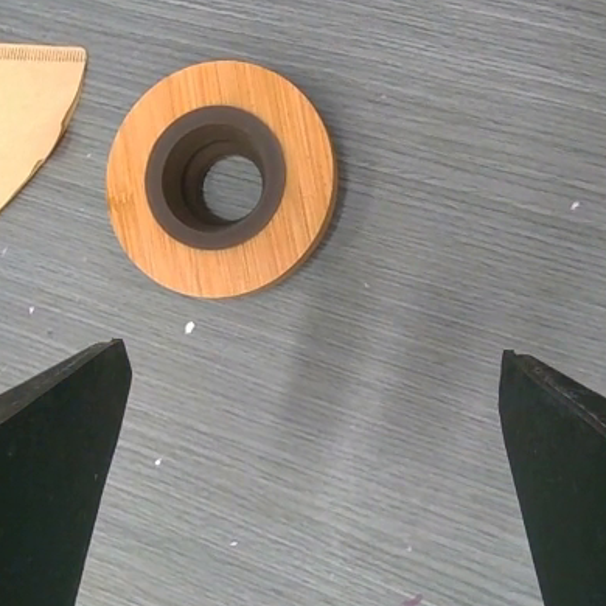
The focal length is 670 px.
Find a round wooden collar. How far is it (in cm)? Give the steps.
Pixel: (224, 109)
Edges: (222, 61), (222, 297)
Size in the image = 297 - 61 = 236 px
True size ≈ 9.9 cm
Distance from the camera = focal length × true size / size in the image = 670 × 9.9 / 236 = 28.1 cm
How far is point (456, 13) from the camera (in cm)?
28.8
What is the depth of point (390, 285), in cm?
28.7
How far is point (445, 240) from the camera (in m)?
0.284
